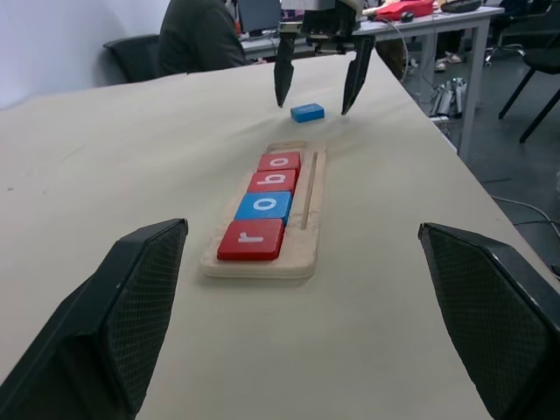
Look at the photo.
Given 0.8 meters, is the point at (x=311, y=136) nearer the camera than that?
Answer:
Yes
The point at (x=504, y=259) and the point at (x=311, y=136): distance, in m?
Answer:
Approximately 0.305 meters
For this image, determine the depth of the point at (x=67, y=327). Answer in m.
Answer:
Approximately 0.056 meters
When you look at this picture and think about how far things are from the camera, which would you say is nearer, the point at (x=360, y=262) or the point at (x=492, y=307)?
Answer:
The point at (x=492, y=307)
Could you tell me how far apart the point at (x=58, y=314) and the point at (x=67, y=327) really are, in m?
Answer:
Approximately 0.005 meters
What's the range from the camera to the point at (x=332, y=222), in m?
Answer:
Approximately 0.229 meters
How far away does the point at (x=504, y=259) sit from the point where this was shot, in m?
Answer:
Approximately 0.070 meters
